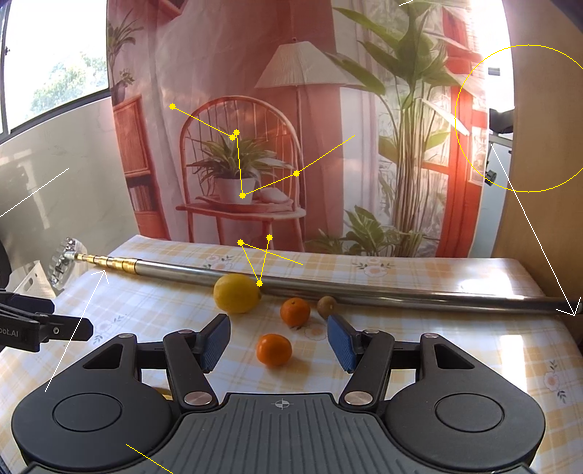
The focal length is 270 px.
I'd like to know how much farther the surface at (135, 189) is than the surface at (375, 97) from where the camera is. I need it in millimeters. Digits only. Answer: 402
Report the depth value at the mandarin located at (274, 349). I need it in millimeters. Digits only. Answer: 277
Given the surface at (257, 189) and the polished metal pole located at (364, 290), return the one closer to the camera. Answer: polished metal pole located at (364, 290)
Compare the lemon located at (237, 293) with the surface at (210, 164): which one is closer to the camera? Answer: lemon located at (237, 293)
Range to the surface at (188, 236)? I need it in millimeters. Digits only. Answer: 981
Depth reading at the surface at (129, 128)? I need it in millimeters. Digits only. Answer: 823
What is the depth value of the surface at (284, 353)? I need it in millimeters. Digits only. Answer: 278
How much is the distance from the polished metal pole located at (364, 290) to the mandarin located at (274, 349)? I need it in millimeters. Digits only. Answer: 149
